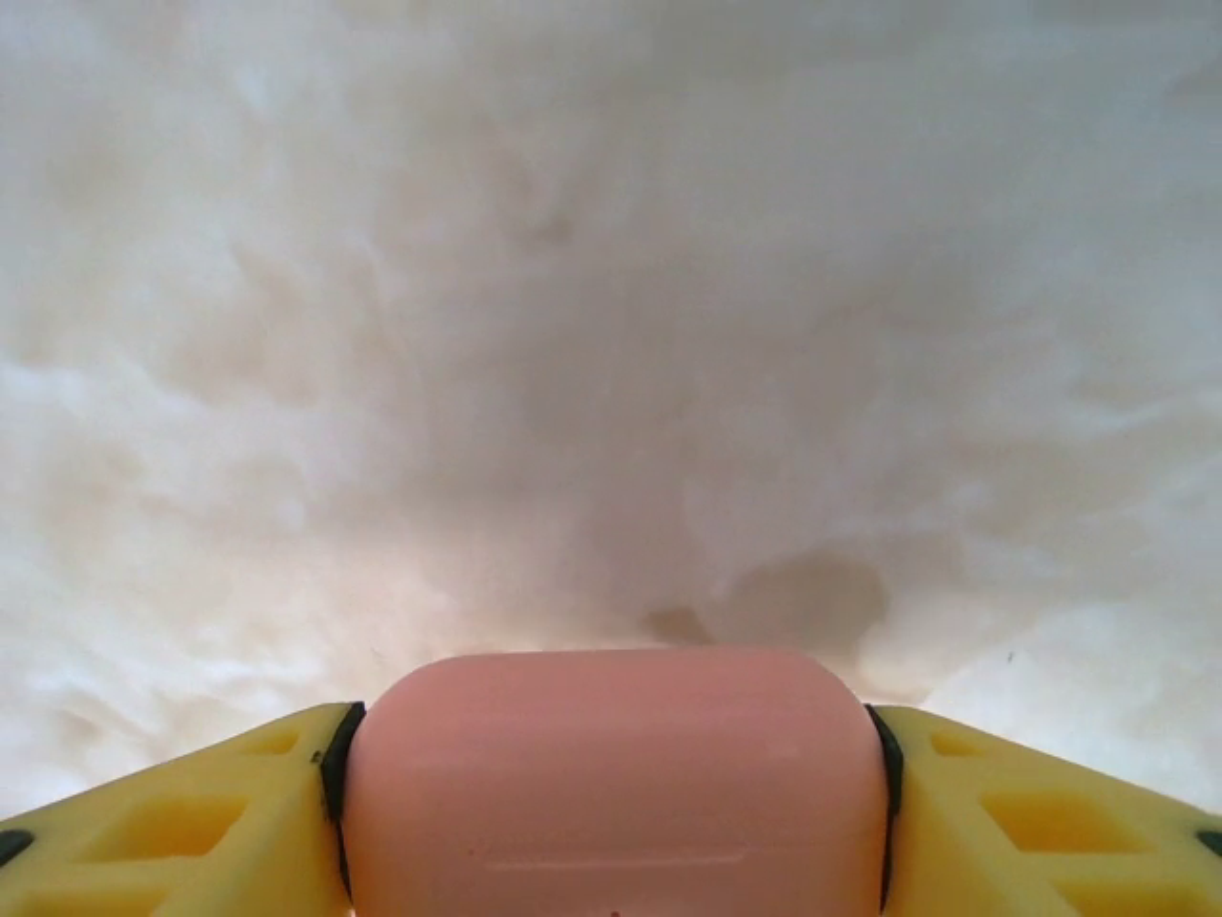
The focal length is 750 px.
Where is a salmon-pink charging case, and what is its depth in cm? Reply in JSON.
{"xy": [625, 782], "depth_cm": 7.2}
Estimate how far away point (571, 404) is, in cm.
12.8
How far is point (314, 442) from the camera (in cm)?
13.9
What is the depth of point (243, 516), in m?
0.144
